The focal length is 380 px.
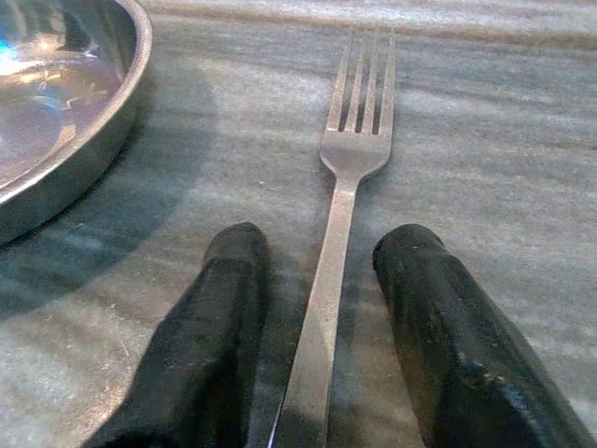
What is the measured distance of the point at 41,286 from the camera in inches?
4.17

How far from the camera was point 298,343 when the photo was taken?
89 millimetres

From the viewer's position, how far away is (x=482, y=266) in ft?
0.32

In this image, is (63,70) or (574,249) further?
(63,70)

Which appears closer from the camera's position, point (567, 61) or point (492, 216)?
point (492, 216)

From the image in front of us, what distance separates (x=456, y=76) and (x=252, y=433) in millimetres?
136

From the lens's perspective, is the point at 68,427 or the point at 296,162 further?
the point at 296,162

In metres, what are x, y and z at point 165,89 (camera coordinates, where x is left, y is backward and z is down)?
(0.053, -0.150, -0.052)

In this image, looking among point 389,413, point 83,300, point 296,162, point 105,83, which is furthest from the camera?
point 105,83

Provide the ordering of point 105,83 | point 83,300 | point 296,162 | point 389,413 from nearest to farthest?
point 389,413 < point 83,300 < point 296,162 < point 105,83

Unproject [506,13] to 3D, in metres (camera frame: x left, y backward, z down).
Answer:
(-0.091, -0.158, -0.088)

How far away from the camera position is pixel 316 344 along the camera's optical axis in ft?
0.29

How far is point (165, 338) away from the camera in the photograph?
0.06 metres

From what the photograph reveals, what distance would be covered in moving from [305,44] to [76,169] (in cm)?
10.4

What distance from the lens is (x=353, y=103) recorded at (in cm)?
13.5

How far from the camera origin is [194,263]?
10.6cm

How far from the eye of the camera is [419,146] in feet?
0.40

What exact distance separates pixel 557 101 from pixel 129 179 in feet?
0.49

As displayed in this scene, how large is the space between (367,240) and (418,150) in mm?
38

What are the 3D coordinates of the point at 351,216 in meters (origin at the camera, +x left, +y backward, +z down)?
(-0.016, -0.107, -0.001)

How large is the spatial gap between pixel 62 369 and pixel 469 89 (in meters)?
0.15

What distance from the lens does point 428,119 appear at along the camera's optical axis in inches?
5.07

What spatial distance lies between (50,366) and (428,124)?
0.13 metres
